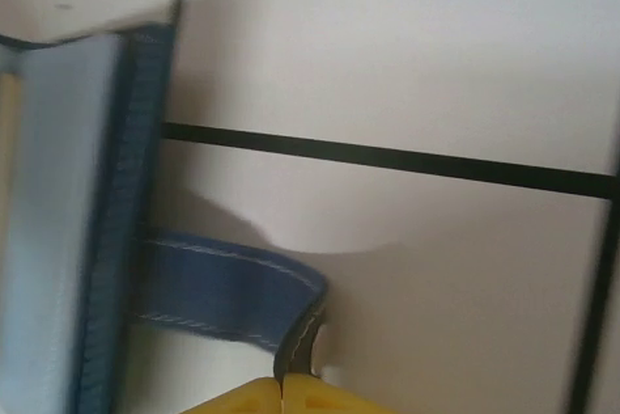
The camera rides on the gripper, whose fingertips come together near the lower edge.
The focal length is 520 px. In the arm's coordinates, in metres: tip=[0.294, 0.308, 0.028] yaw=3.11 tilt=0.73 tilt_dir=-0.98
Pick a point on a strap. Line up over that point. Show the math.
Strap: pixel (226, 290)
Going straight down, the gripper lands at: (318, 387)
Gap right in the picture ≈ -0.020 m
Gap up in the picture ≈ 0.020 m
Picture right, in the arm's axes = (cos(yaw), sin(yaw)) = (cos(3.11), sin(3.11)) = (-1.000, 0.032)
Picture up, in the arm's axes = (-sin(yaw), cos(yaw)) = (-0.032, -1.000)
Move = gap right * picture right + gap up * picture up = -0.020 * (-1.000, 0.032) + 0.020 * (-0.032, -1.000) = (0.019, -0.021) m
Goal = tip + move = (0.294, 0.308) + (0.019, -0.021) = (0.313, 0.287) m
Distance to move = sqrt(0.019^2 + (-0.021)^2) = 0.028 m
Already lined up (within 0.02 m)? 0.028 >= 0.02, so no
